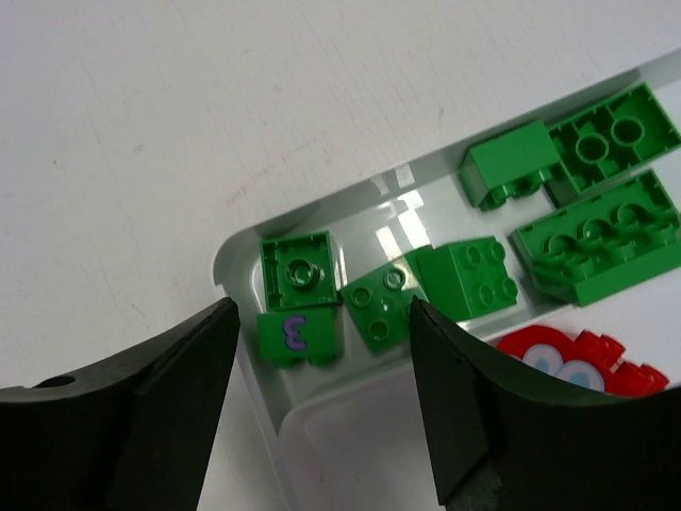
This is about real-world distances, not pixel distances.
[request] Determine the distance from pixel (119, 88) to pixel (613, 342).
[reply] 10.7 in
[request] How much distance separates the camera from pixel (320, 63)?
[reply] 8.7 in
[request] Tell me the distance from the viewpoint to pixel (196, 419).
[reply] 4.2 in
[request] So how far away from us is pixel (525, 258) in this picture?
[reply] 7.2 in
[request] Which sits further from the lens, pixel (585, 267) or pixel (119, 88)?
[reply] pixel (119, 88)
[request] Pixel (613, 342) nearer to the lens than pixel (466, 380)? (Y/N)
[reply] N
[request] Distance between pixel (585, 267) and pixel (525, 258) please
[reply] 1.5 in
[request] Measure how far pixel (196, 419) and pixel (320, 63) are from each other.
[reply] 7.4 in
